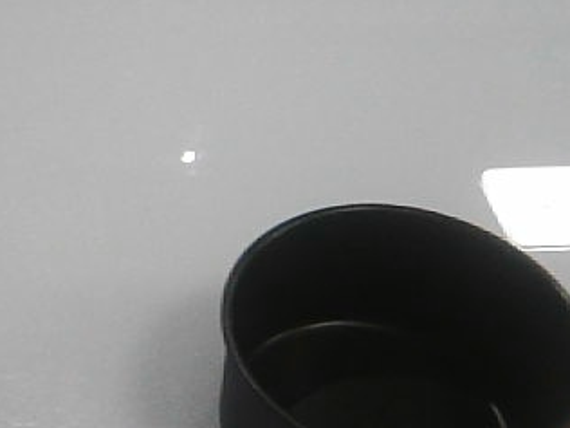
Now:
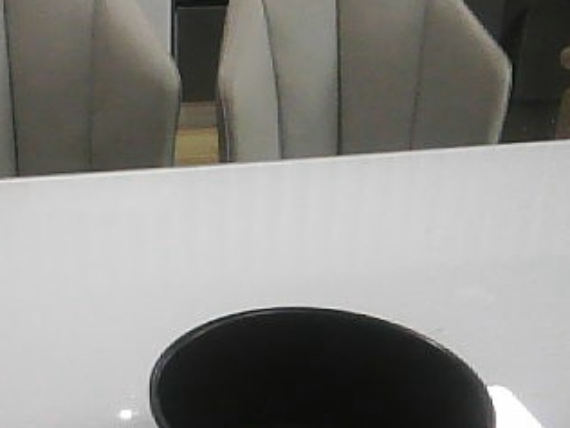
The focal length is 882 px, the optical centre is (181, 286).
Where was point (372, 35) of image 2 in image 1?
out of view
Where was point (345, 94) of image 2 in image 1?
out of view
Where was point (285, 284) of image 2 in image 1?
[373, 129]
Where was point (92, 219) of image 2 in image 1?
[167, 26]
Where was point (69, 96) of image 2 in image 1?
out of view
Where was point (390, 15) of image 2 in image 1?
out of view
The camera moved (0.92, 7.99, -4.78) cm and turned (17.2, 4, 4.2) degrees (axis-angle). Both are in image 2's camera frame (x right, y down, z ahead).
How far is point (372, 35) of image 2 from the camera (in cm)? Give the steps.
In image 1: out of view, so can't triangulate
Depth by eye ≈ 144.1 cm
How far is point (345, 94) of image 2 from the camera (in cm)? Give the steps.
In image 1: out of view, so can't triangulate
Depth by eye ≈ 147.1 cm
